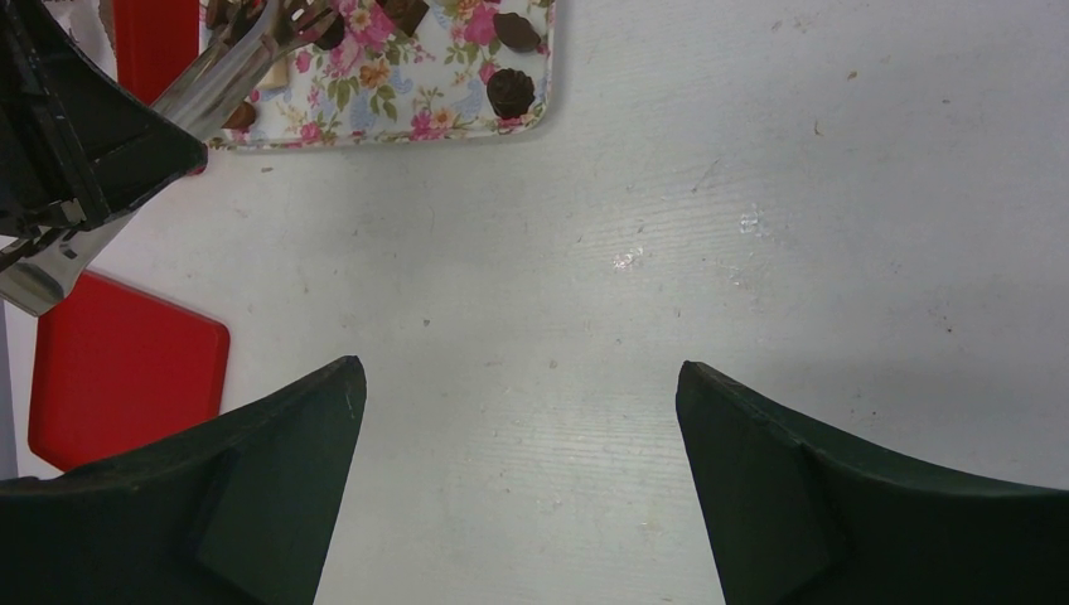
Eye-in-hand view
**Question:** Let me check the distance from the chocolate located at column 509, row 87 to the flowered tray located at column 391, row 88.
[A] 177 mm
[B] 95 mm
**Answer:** B

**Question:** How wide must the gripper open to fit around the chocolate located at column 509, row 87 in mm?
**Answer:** 28 mm

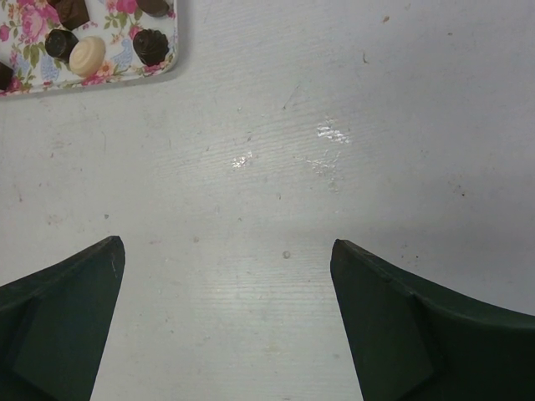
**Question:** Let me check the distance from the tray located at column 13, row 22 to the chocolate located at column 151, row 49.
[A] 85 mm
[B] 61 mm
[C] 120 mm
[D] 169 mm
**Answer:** D

